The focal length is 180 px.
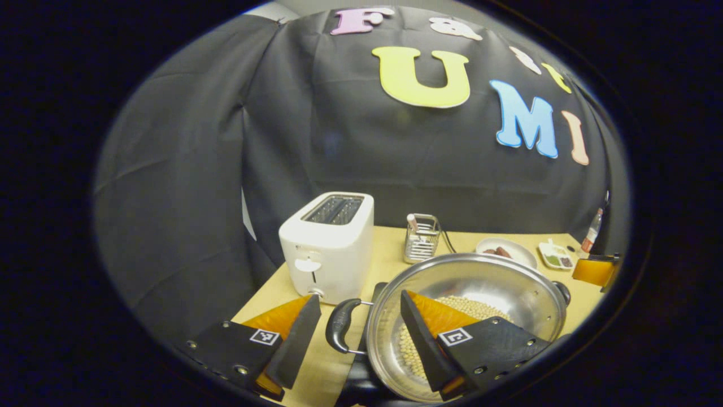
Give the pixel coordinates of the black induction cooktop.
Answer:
(358, 386)

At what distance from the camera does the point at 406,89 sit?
46.0 centimetres

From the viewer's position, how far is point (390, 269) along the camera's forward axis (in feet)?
1.34

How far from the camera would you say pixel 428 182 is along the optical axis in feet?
1.89

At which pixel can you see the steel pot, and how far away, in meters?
[486,280], 0.219 meters

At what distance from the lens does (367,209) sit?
0.36 m

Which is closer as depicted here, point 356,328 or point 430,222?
point 356,328

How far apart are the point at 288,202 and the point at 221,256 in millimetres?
360

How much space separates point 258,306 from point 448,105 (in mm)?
799

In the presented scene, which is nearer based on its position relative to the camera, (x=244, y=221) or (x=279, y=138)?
(x=279, y=138)

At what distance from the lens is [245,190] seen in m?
0.63

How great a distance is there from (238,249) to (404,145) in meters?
0.74

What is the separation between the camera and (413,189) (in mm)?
592

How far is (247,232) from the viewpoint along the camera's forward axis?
0.63 m

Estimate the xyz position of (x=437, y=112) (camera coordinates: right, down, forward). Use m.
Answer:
(0.247, -0.351, 0.473)

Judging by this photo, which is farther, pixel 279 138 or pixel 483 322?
pixel 279 138

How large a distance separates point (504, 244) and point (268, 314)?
2.077 ft

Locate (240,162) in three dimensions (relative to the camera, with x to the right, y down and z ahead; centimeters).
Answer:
(-45.8, -19.3, 55.2)

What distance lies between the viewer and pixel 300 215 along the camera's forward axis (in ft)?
1.03
